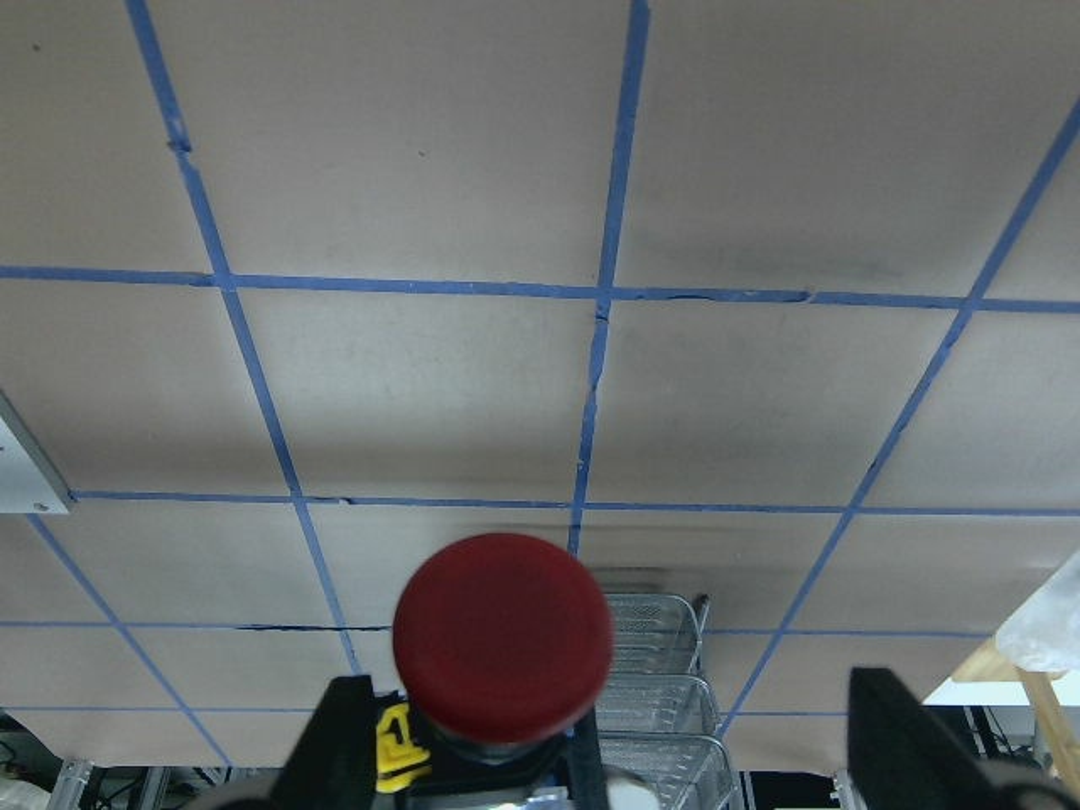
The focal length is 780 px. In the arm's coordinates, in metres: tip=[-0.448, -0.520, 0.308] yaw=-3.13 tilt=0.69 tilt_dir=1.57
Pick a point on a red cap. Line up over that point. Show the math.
Red cap: pixel (503, 637)
Going straight down, the gripper lands at: (571, 51)
Error right in the image: about -0.019 m
Error up in the image: about 0.032 m, after correcting for the viewing angle (in raw pixels, the point is below the landing spot)
Image right, in the arm's axes = (cos(yaw), sin(yaw)) = (cos(-3.13), sin(-3.13)) = (-1.000, -0.012)
Image up, in the arm's axes = (-sin(yaw), cos(yaw)) = (0.012, -1.000)
Move = error right * image right + error up * image up = -0.019 * (-1.000, -0.012) + 0.032 * (0.012, -1.000) = (0.019, -0.032) m
Goal = tip + move = (-0.448, -0.520) + (0.019, -0.032) = (-0.429, -0.552) m
Distance to move = sqrt(0.019^2 + (-0.032)^2) = 0.037 m
Lined up already (within 0.02 m)? 0.037 >= 0.02, so no
